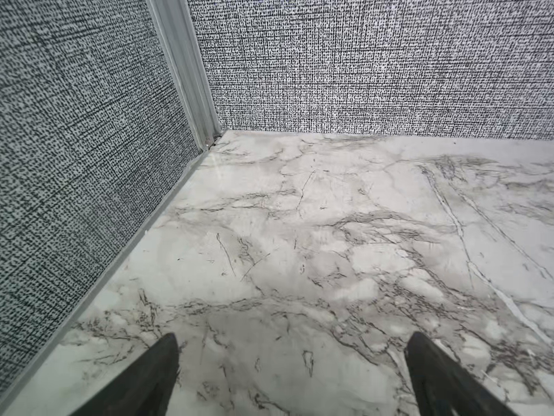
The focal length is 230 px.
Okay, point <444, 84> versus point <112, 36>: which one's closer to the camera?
point <112, 36>
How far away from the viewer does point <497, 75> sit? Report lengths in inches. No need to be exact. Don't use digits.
thirteen inches
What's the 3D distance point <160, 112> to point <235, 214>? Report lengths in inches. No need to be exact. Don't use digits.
nine inches
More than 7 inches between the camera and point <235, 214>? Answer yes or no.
yes
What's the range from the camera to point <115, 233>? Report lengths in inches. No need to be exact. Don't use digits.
thirteen inches
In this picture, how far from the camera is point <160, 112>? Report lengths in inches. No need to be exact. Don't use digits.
sixteen inches
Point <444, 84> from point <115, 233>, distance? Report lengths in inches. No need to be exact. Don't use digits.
twenty-one inches
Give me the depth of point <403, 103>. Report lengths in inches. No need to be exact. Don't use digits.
fifteen inches
